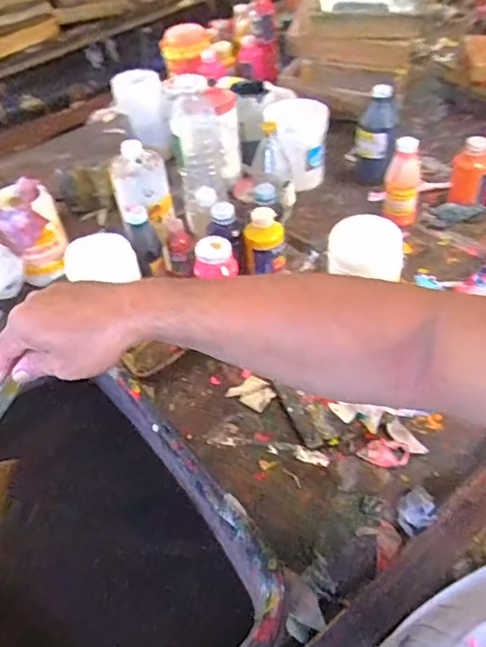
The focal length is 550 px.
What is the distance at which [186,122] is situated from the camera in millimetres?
957

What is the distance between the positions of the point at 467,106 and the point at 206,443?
1.04 m

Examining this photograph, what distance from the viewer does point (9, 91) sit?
72.70 inches

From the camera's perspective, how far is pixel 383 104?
3.517 ft

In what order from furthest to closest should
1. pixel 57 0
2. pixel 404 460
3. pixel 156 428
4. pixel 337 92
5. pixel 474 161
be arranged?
pixel 57 0 → pixel 337 92 → pixel 474 161 → pixel 404 460 → pixel 156 428

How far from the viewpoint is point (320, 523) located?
61.9cm

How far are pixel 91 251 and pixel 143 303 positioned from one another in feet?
1.34

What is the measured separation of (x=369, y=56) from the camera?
1254mm

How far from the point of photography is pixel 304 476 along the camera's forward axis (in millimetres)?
661

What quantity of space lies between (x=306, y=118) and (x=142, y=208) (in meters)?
0.41

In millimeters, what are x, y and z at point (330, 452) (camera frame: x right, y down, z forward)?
(110, 163, 682)

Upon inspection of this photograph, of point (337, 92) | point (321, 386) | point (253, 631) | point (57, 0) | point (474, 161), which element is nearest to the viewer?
point (253, 631)

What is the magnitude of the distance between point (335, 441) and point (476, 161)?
0.59 meters

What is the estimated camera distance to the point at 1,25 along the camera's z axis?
174.4cm

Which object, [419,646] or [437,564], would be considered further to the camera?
[437,564]

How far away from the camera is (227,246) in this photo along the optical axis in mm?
830

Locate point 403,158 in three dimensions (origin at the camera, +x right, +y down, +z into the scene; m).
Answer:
(0.267, -0.271, 0.960)

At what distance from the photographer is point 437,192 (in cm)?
111.1

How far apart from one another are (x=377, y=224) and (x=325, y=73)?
2.143 ft

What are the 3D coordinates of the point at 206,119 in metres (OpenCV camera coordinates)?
(-0.061, -0.337, 0.969)

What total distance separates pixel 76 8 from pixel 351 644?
1953mm

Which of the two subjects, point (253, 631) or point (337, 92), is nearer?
point (253, 631)

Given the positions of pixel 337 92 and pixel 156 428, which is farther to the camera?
pixel 337 92
